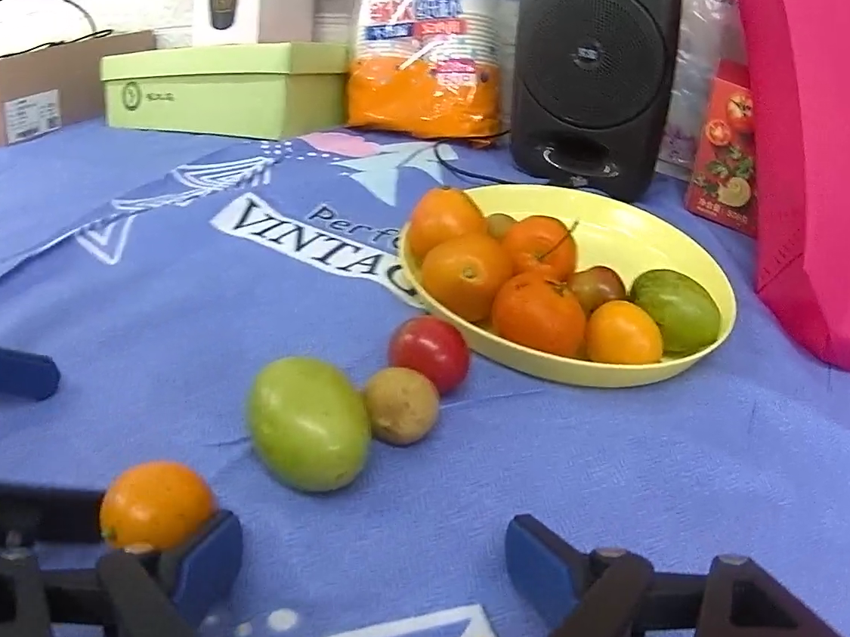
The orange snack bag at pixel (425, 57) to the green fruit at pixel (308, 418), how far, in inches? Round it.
Approximately 15 in.
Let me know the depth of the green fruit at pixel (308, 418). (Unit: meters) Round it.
Roughly 0.15 m.
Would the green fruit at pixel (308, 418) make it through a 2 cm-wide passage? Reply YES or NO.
NO
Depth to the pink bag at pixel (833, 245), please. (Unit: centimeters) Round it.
20 cm.
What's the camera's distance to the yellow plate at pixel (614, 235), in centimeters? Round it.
31 cm from the camera.
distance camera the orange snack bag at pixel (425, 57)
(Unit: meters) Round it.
Approximately 0.41 m.
